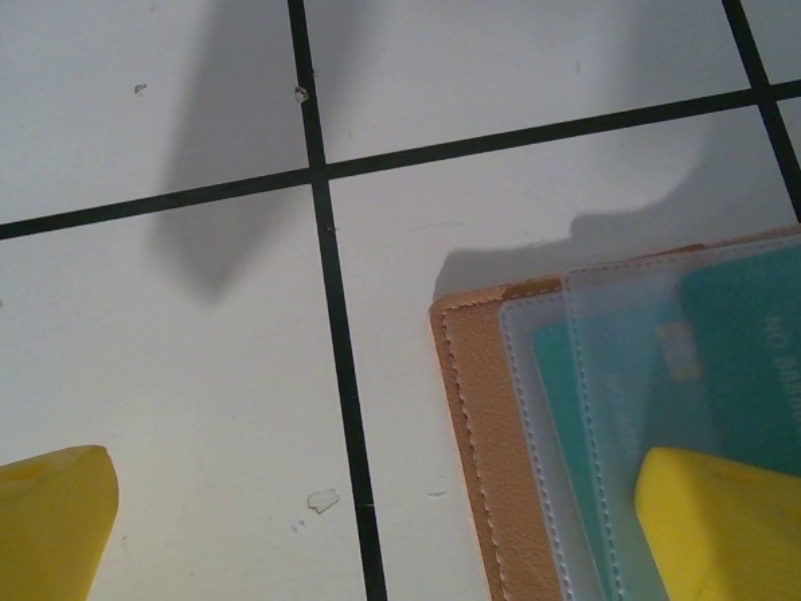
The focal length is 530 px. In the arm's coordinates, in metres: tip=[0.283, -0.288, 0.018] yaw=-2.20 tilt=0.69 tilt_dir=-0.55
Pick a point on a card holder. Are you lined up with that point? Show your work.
Card holder: at (472, 414)
Going straight down, the gripper lands at: (380, 466)
Offset right in the picture ≈ 0.018 m
Offset up in the picture ≈ 0.011 m
Picture right, in the arm's axes = (cos(yaw), sin(yaw)) = (cos(-2.20), sin(-2.20)) = (-0.589, -0.808)
Picture up, in the arm's axes = (-sin(yaw), cos(yaw)) = (0.808, -0.589)
Move = offset right × picture right + offset up × picture up = 0.018 × (-0.589, -0.808) + 0.011 × (0.808, -0.589) = (-0.002, -0.021) m
Goal = tip + move = (0.283, -0.288) + (-0.002, -0.021) = (0.281, -0.309) m
Length of the move = √((-0.002)² + (-0.021)²) = 0.021 m
Lined up (within 0.02 m)? 0.021 ≥ 0.02, so no
